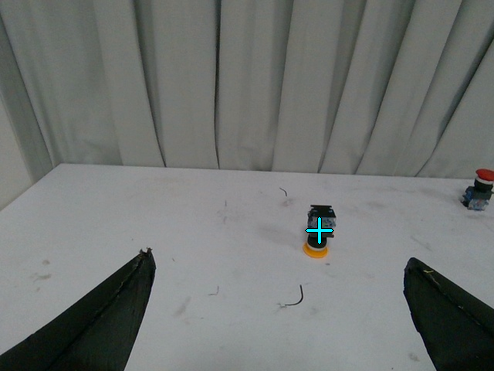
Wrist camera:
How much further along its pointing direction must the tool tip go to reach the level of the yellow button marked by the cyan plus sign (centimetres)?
28.0 centimeters
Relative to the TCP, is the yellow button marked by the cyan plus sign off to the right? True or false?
True
